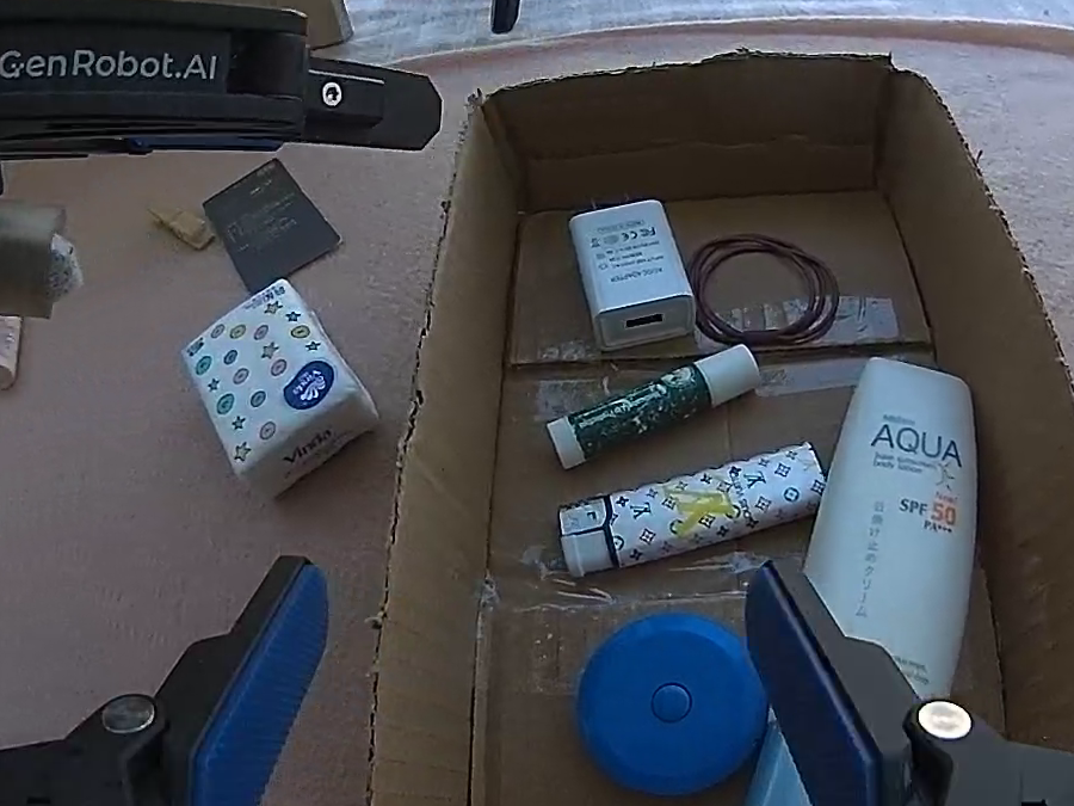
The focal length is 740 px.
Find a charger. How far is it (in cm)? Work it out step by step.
Position in the image: (633, 277)
Edge pixels: (618, 205), (649, 344)
Apparent size = sqrt((649 - 618)^2 + (344 - 205)^2) = 142 px
Physical size ≈ 5.1 cm
Depth = focal length * physical size / apparent size = 740 * 5.1 / 142 = 26.6 cm
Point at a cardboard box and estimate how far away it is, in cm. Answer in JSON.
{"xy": [1056, 385], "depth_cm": 15.9}
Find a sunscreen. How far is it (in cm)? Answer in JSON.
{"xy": [901, 504], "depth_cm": 17.7}
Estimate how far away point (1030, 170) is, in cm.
27.3
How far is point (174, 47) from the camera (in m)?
0.09
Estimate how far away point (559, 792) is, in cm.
18.2
